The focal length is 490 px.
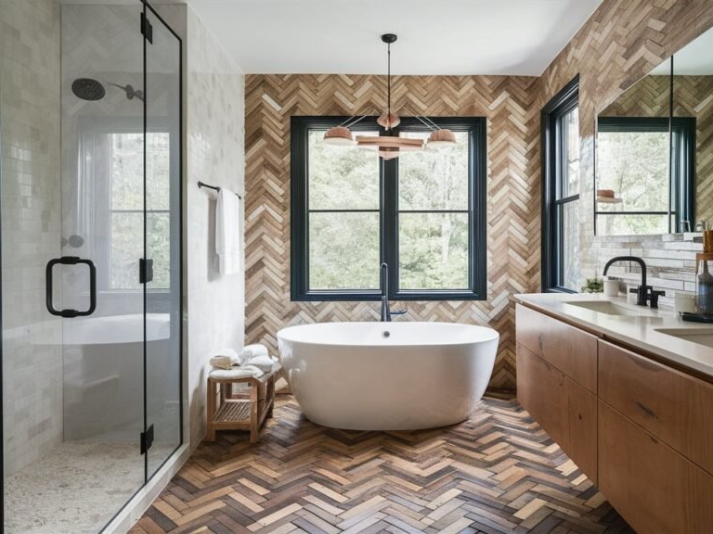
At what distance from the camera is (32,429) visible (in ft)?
6.05

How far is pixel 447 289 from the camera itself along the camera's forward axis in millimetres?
3999

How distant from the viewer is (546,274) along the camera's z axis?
12.4 feet

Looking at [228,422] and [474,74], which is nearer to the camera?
[228,422]

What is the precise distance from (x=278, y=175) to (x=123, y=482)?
98.0 inches

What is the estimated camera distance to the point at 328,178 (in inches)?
159

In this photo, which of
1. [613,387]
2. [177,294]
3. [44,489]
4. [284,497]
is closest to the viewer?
[613,387]

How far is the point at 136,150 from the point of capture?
2345 millimetres

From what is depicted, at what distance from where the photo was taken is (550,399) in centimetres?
214

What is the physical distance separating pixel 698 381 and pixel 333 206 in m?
3.19

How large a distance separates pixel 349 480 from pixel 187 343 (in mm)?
1176

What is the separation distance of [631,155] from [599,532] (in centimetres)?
174

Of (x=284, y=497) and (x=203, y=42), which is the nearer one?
(x=284, y=497)

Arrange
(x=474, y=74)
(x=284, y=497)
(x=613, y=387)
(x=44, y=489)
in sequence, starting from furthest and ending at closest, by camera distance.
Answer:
(x=474, y=74), (x=284, y=497), (x=44, y=489), (x=613, y=387)

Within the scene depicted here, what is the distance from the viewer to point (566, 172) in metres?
3.53

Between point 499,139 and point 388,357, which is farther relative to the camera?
point 499,139

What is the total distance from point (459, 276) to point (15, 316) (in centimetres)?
304

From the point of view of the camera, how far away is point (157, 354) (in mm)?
2520

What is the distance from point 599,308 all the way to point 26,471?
8.04ft

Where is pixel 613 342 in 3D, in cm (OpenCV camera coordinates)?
(86, 25, 157)

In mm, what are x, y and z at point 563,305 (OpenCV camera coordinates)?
(979, 182, 2233)

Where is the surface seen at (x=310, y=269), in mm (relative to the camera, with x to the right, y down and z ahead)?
(-372, 20, 4064)

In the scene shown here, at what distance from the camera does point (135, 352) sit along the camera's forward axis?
234 centimetres
